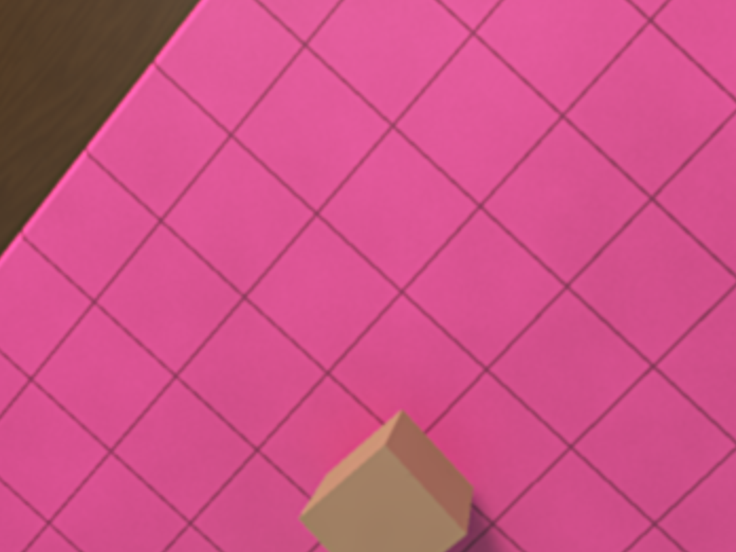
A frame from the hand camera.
How far does the spot at <242, 297> sit from the cube at <390, 508>, in cm? Tell me briefly.
Roughly 5.7 cm.
Tell me the distance from the camera to the cube at <390, 508>. Report lengths in cm. Tell me briefly.
15.2 cm or so.
distance the spot at <580, 123> and the spot at <544, 47>
Report lengths in cm. Tell me briefly.
About 1.7 cm apart.
how far away is the spot at <580, 123> from the camera in this shot
Report lengths in cm. Tell me briefly.
15.9 cm or so.
Quick one: depth of the spot at <151, 476>, in cm? Answer in a sentence.
The camera is 18.7 cm from the spot at <151, 476>.
What depth would a depth sensor at the camera report for the spot at <227, 483>, in cm? Answer in a sentence.
I'd estimate 18.3 cm.
